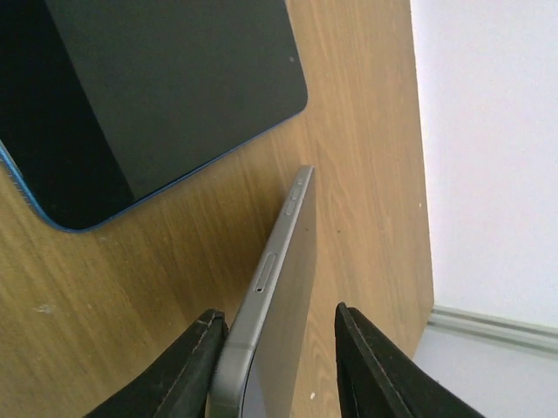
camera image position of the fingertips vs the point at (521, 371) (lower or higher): higher
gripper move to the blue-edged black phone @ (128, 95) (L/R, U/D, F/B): left 5.1 centimeters / up 5.6 centimeters / forward 4.7 centimeters
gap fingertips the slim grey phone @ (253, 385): 2.0 centimeters
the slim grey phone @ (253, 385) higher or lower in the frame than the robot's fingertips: lower
